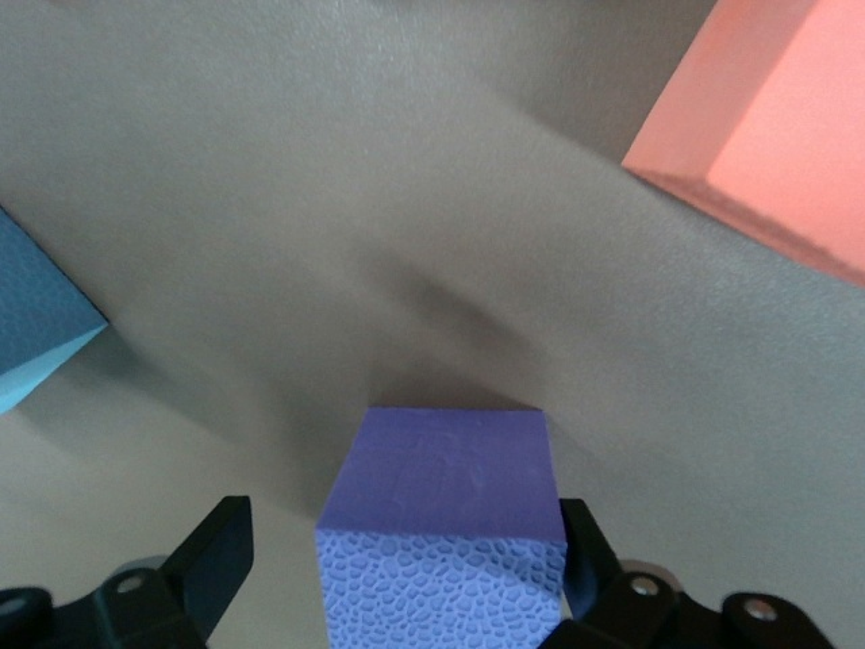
<question>Nudge the light blue block at pixel (x=49, y=321) a little rightward in the picture: are the purple foam cube at pixel (x=439, y=533) and the light blue block at pixel (x=49, y=321) then further apart or closer together?</question>
<answer>closer together</answer>
<question>Which side should I shove the light blue block at pixel (x=49, y=321) from, left or right, so it slides out of the frame across the closer side edge?</question>
<answer>right</answer>
